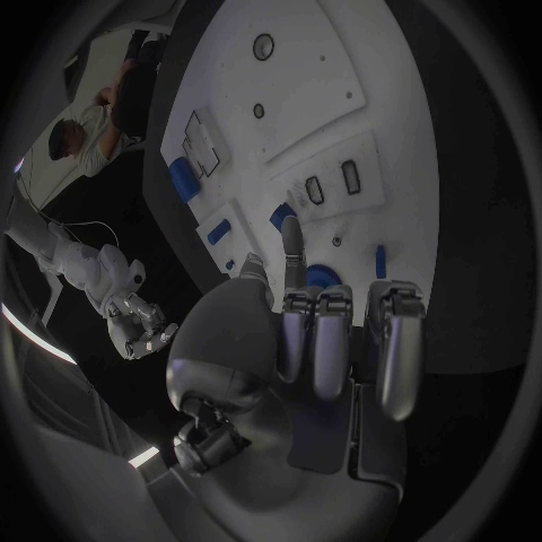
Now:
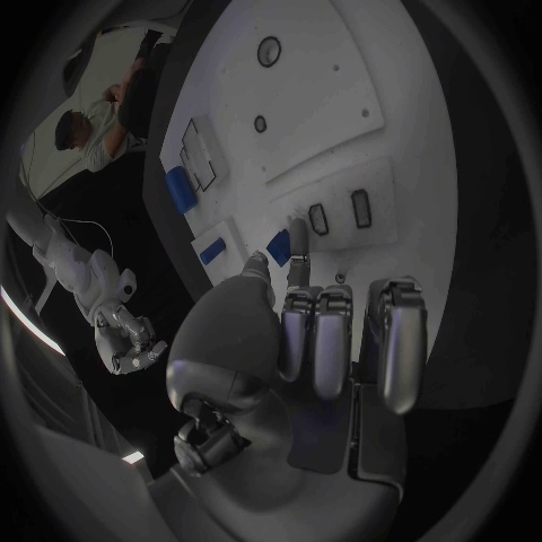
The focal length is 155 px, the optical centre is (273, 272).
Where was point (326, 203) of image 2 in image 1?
[320, 175]
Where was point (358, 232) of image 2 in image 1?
[349, 198]
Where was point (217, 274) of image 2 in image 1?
[223, 254]
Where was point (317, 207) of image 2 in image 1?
[313, 179]
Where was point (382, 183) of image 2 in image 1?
[367, 153]
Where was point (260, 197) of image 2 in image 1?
[261, 176]
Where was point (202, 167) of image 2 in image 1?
[205, 155]
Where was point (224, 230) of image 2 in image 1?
[228, 212]
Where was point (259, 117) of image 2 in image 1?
[257, 105]
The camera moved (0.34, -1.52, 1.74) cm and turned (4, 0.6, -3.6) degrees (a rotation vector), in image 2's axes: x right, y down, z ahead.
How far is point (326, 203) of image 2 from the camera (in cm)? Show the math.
In image 1: (320, 175)
Lens distortion: too large to triangulate
Depth by eye ≈ 11.6 cm
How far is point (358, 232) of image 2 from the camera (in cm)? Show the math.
In image 1: (349, 198)
Lens distortion: too large to triangulate
Depth by eye ≈ 11.2 cm
